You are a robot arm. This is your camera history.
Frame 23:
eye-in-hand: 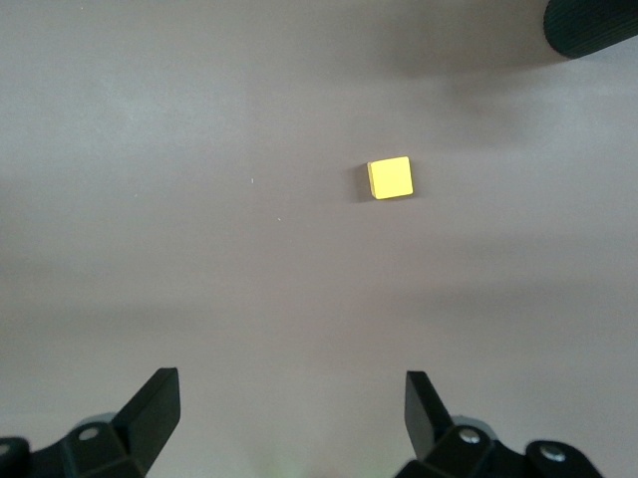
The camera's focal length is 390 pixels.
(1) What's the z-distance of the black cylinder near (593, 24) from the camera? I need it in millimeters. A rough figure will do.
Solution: 434 mm.
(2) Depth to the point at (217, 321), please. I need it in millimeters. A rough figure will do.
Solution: 601 mm.
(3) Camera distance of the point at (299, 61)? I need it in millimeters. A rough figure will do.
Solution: 525 mm.
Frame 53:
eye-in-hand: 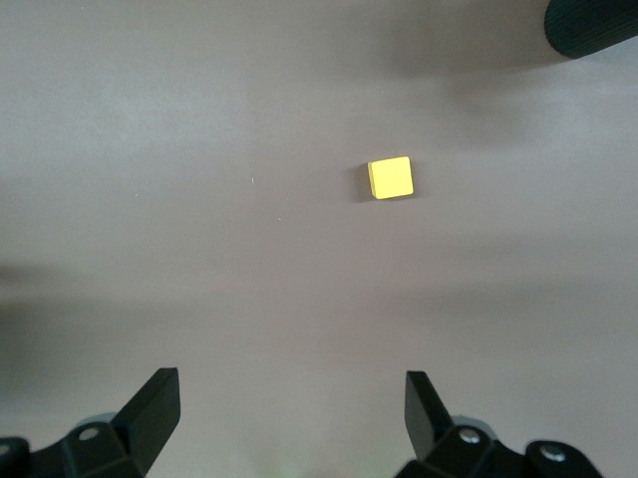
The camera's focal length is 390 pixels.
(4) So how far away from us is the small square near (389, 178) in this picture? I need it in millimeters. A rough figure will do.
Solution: 505 mm.
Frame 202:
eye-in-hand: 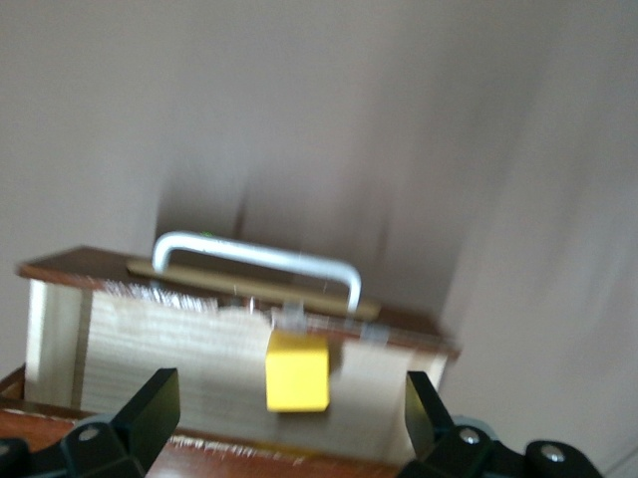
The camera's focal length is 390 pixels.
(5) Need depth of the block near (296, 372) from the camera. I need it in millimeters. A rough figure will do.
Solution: 315 mm.
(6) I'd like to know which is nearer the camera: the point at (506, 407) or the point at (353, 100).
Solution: The point at (353, 100).
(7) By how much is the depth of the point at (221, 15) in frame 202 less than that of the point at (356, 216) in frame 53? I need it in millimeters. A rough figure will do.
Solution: 160 mm.
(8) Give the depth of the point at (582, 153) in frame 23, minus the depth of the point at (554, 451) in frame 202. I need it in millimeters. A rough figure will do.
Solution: 449 mm.
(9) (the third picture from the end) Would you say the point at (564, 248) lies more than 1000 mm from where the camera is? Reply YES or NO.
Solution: NO.
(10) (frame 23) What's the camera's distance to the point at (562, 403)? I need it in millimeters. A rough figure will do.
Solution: 623 mm.
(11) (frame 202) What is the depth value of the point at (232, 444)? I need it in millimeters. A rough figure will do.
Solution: 276 mm.
